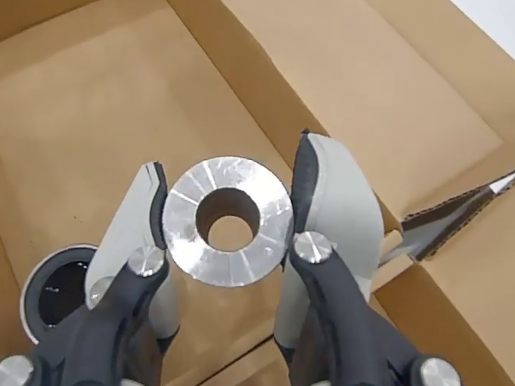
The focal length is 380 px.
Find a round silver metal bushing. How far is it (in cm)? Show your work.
Pixel: (218, 187)
Opposite edges: (162, 222), (292, 222)
Span in the image = 292 - 162 = 130 px
Physical span ≈ 3.8 cm
Depth = focal length * physical span / span in the image = 380 * 3.8 / 130 = 11.1 cm
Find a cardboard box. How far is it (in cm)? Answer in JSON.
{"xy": [236, 18], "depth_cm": 25.5}
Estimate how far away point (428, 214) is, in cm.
19.3
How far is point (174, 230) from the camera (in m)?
0.108
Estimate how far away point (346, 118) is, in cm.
23.0
